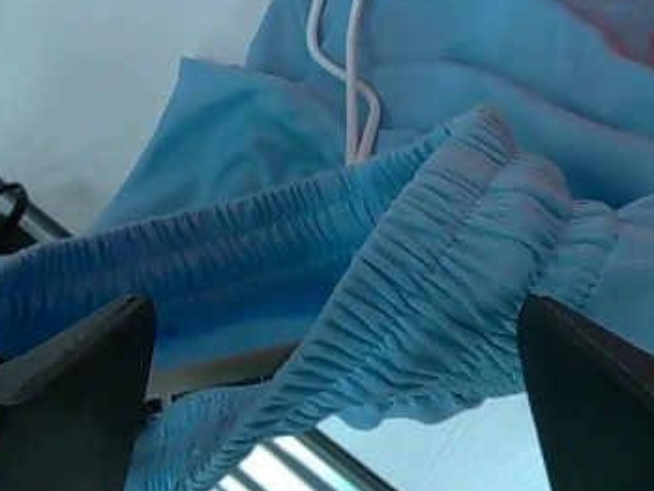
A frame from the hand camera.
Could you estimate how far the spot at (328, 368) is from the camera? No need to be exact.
16 cm
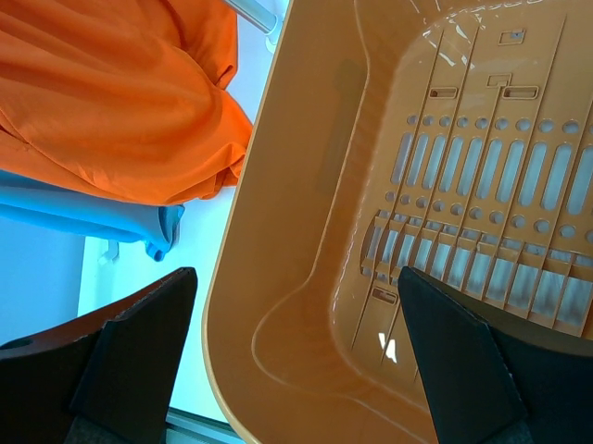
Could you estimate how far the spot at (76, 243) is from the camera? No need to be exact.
84 cm
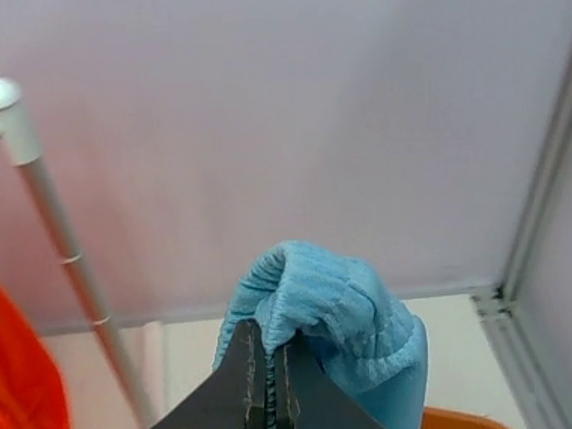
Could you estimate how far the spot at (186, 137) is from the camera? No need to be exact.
73 cm
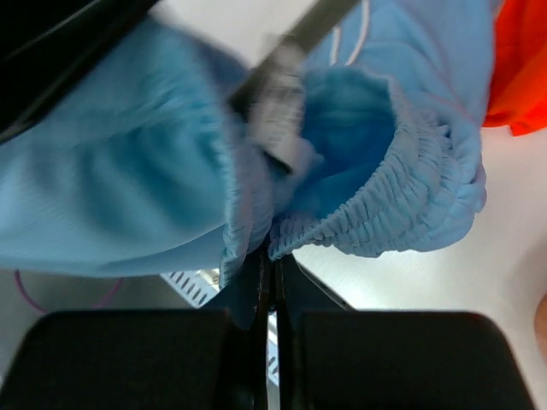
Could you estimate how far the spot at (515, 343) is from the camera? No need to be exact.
35 cm
